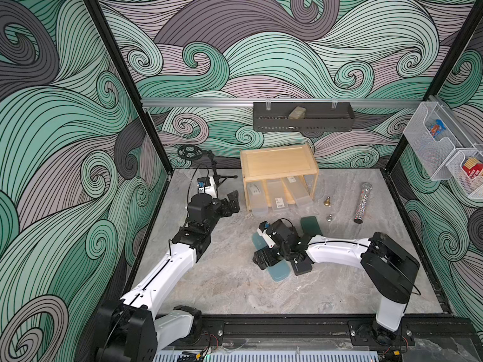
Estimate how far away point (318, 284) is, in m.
0.86
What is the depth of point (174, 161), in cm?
124.7
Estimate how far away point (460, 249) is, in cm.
82.0
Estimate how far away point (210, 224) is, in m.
0.67
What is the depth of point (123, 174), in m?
0.90
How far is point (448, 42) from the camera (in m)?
0.81
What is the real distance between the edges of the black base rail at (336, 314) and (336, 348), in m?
0.10
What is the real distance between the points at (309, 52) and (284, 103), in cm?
19.9
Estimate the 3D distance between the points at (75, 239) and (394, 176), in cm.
137.6
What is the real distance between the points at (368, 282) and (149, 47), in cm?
117.0
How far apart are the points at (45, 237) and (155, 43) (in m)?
0.70
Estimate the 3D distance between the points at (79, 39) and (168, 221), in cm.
69.5
